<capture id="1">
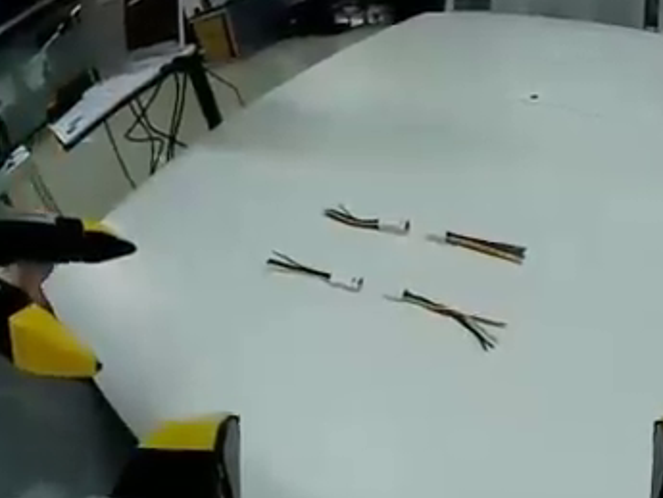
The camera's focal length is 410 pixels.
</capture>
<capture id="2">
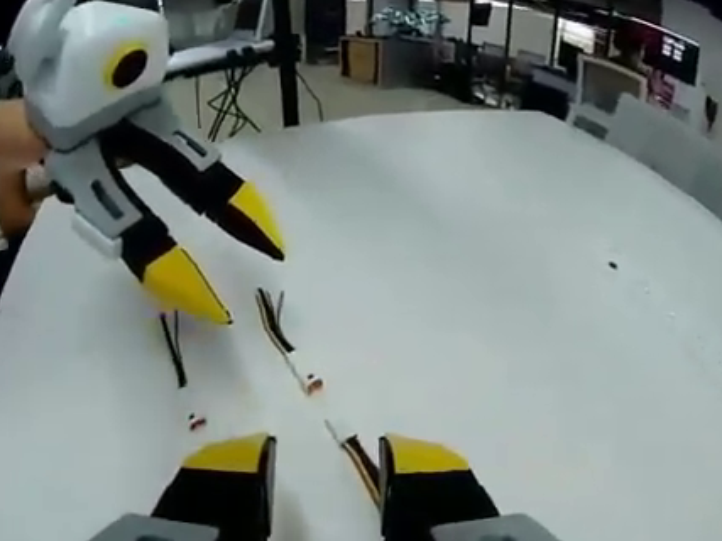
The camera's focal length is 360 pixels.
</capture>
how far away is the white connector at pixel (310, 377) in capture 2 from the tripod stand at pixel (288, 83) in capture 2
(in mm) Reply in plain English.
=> My estimate is 663 millimetres.
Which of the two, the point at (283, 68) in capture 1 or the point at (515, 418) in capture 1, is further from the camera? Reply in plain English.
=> The point at (283, 68) in capture 1 is deeper.
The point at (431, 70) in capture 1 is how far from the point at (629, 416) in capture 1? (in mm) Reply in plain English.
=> That's roughly 629 millimetres.
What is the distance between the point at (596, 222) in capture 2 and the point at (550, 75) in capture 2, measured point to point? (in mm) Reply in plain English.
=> Straight line: 3781 millimetres.
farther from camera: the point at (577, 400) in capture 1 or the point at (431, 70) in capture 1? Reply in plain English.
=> The point at (431, 70) in capture 1, by depth.
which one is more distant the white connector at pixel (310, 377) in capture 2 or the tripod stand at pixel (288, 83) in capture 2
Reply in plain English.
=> Farther: the tripod stand
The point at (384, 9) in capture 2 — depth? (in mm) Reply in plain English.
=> Somewhere near 4315 millimetres.
